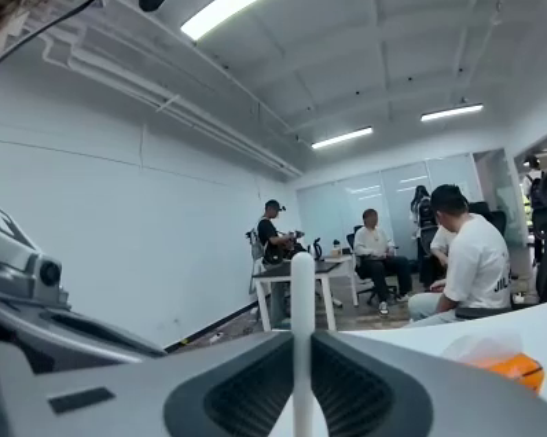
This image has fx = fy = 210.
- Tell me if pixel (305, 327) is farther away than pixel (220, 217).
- nope
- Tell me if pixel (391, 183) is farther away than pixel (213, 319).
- yep
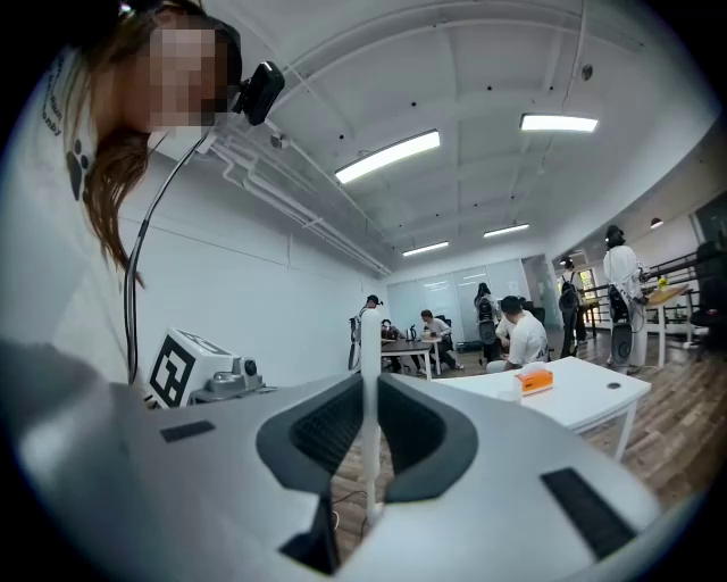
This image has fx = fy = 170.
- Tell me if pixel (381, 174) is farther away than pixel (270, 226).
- yep
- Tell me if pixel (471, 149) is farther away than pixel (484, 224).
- nope
